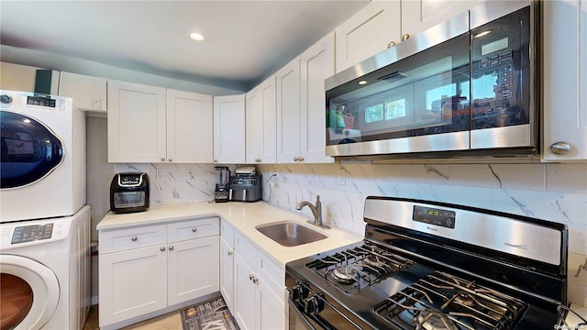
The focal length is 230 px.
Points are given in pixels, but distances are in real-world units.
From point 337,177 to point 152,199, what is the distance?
6.69ft

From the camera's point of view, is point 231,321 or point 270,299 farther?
point 231,321

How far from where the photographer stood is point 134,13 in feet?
4.97

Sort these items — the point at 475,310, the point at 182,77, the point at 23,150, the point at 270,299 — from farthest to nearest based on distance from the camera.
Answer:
the point at 182,77, the point at 23,150, the point at 270,299, the point at 475,310

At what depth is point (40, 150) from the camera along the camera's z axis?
1519 mm

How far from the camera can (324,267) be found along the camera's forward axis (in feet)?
3.45

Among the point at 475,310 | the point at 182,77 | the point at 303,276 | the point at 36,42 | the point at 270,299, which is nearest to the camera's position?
the point at 475,310

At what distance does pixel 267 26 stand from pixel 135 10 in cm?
85

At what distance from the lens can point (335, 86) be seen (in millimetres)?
1201

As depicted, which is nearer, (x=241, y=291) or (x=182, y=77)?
(x=241, y=291)

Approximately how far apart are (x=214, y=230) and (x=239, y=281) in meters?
0.65

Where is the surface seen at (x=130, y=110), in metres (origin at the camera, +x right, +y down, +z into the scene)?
(-1.54, -0.52, 2.16)

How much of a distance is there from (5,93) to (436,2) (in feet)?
7.91

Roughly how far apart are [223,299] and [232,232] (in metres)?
0.88

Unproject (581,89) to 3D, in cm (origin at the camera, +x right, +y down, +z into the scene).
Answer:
(70, -19, 56)

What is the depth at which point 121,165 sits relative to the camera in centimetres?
236

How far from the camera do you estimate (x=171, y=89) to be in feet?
7.84

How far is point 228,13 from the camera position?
151 cm

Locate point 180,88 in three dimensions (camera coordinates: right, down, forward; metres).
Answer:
(-1.31, -0.88, 2.65)

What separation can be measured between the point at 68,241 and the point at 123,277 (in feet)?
1.83

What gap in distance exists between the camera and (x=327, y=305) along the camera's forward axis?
0.83 meters

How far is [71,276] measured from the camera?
1.54 m

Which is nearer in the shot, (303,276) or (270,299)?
(303,276)
